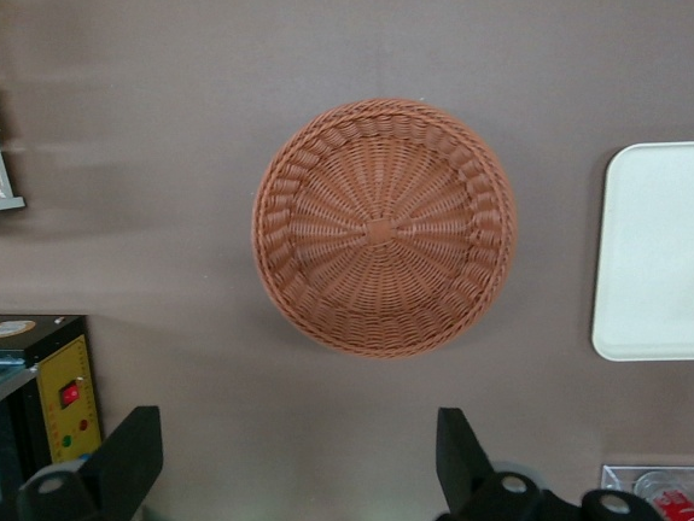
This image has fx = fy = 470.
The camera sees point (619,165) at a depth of 54.3 centimetres.
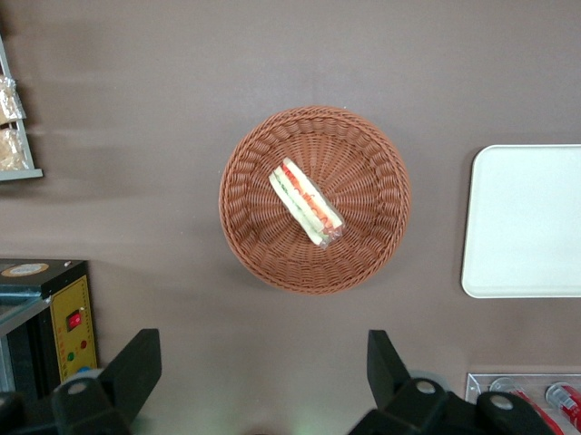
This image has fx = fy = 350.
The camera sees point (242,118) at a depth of 56.4 centimetres.
